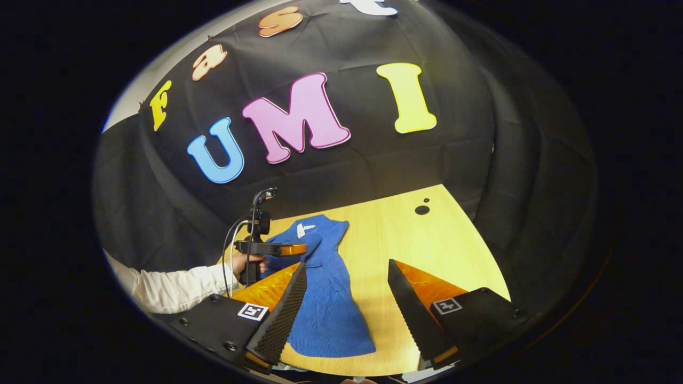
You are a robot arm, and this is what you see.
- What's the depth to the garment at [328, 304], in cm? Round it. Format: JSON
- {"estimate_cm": 36}
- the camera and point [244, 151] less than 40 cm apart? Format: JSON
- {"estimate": false}
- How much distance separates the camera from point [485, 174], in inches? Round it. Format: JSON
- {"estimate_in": 24}
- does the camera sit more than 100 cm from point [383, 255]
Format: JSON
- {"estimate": false}
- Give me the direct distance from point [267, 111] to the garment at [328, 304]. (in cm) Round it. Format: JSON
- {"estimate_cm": 73}
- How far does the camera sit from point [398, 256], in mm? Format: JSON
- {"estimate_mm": 449}
